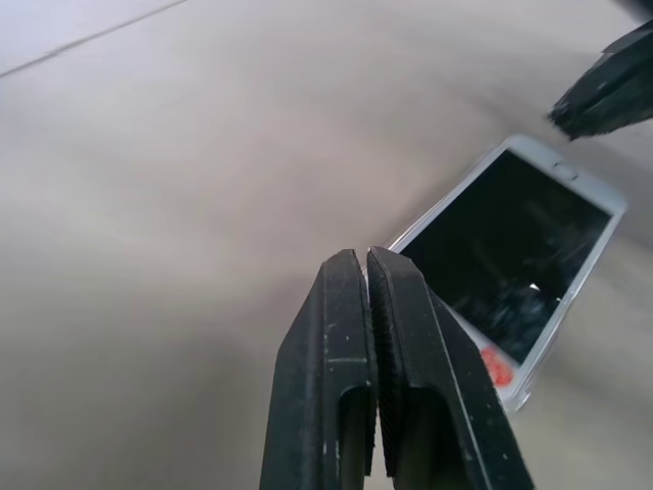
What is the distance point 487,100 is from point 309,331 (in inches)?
8.26

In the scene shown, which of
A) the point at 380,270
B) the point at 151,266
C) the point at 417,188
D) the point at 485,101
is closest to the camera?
the point at 380,270

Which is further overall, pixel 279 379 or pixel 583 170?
pixel 583 170

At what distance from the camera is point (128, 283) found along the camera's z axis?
11.6cm

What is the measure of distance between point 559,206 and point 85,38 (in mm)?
231

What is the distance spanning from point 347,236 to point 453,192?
5.6 centimetres

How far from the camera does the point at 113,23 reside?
0.198 meters

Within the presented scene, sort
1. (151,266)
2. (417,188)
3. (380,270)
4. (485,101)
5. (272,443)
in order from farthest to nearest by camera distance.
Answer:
(485,101) → (417,188) → (151,266) → (380,270) → (272,443)

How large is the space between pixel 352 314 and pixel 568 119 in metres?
0.161

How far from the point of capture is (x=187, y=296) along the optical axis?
0.116 meters

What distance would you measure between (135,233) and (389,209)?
3.61 inches

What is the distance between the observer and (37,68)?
0.166 metres

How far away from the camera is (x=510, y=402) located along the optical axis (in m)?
0.121

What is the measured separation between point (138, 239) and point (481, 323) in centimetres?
11.5

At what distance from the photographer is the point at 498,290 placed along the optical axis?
0.144 m

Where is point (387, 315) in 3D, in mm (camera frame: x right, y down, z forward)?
(10, 12, 68)

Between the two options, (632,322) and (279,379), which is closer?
(279,379)

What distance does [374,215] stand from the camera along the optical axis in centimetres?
15.5

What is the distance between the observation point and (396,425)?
0.060 meters

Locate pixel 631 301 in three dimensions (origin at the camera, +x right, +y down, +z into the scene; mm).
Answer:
(120, 22, 157)

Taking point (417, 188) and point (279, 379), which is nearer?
point (279, 379)

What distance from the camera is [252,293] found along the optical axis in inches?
4.77

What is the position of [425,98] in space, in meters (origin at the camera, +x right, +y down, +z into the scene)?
(0.054, -0.080, 0.217)
